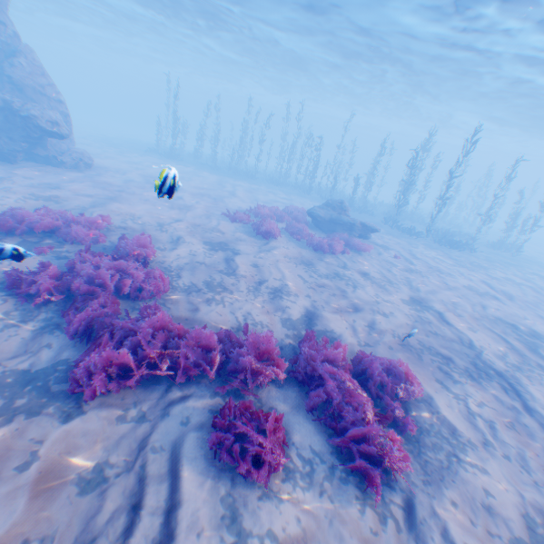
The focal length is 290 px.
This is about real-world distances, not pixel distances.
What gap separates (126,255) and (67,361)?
13.3 ft

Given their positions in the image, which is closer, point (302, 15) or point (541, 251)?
point (302, 15)

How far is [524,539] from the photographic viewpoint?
3866 millimetres

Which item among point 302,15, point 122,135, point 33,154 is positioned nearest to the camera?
point 33,154

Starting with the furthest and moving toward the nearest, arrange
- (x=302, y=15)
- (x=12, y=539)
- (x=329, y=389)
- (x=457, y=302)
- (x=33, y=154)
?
(x=302, y=15)
(x=33, y=154)
(x=457, y=302)
(x=329, y=389)
(x=12, y=539)

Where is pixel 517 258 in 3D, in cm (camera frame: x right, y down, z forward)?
(2057, -114, 2399)

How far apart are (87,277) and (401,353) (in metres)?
7.72

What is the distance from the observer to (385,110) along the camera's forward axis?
150ft

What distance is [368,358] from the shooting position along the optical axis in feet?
19.8

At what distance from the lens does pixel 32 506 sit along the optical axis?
315cm

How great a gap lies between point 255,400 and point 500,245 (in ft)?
98.5

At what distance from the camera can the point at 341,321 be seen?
8.09 meters

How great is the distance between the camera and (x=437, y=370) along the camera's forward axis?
699 cm

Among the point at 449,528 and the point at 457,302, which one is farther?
the point at 457,302

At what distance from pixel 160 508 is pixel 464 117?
49.2 m

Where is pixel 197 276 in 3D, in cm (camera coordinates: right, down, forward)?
(-220, 14, 867)

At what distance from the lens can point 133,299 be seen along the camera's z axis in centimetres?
694

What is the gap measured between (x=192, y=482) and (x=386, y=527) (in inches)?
99.3

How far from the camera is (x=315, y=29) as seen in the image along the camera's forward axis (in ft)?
74.1

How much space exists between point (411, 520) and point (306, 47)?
33.6 metres

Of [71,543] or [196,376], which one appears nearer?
[71,543]

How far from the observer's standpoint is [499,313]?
11381 millimetres

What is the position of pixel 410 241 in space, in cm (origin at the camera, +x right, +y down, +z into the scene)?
(984, -219, 2051)
